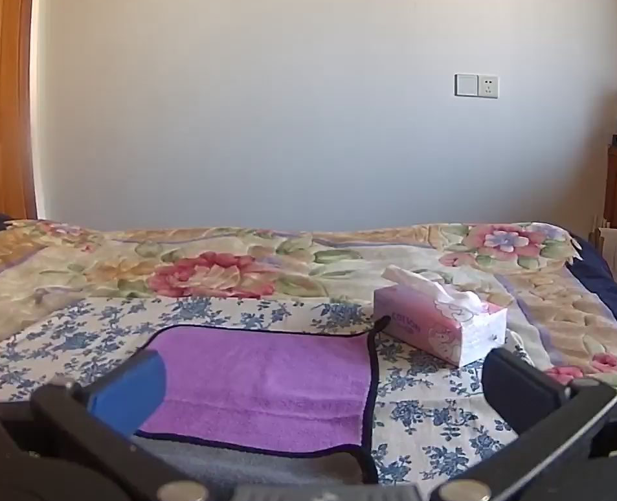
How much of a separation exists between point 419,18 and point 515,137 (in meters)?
0.575

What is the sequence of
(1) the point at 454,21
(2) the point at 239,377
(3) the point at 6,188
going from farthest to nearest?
(3) the point at 6,188 > (1) the point at 454,21 > (2) the point at 239,377

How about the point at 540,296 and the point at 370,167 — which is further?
the point at 370,167

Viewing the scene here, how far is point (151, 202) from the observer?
6.279ft

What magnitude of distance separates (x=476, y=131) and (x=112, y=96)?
57.61 inches

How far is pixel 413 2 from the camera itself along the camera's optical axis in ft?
5.163

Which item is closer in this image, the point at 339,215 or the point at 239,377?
the point at 239,377

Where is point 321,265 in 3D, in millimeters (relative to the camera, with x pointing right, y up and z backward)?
(26, -29, -952)

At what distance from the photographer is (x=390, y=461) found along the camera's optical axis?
360mm

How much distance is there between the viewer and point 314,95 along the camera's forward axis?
1.718m

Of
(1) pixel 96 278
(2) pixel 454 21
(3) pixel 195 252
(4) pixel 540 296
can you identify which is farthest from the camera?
(2) pixel 454 21

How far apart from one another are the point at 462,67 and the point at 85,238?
1.394 m

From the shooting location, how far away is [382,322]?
1.919 feet

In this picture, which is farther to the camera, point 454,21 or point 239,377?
point 454,21

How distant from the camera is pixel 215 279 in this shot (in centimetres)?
88.1

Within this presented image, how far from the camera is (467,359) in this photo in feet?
1.668

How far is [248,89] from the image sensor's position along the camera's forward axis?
1740mm

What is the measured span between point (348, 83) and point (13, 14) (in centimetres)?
149.0

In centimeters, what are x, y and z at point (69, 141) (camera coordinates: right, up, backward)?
(-105.4, 47.3, -188.7)

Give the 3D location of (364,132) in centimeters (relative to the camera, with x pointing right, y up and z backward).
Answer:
(20.7, 43.8, -173.5)

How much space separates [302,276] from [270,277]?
0.060 m

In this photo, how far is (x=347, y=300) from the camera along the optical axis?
0.710m

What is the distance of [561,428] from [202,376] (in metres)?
0.460
